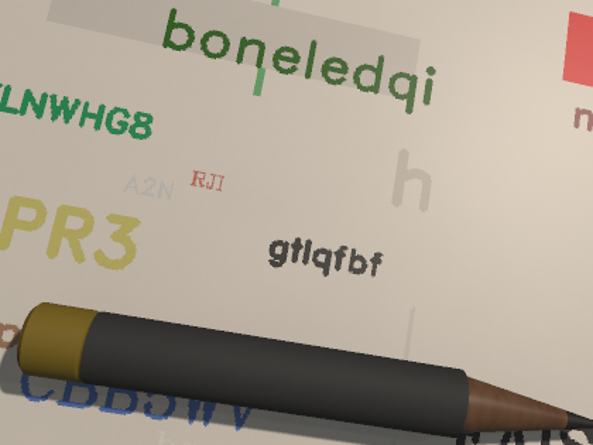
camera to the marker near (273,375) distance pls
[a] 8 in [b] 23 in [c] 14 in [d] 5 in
[d]
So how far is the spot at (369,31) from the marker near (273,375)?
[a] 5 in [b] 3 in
[b]
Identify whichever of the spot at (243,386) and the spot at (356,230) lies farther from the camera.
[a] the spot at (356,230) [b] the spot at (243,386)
[a]
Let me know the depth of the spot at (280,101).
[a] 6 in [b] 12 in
[a]
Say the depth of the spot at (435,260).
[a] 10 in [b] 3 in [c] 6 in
[c]
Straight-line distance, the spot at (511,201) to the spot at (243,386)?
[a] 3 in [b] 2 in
[a]
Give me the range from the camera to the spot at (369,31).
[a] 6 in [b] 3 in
[a]
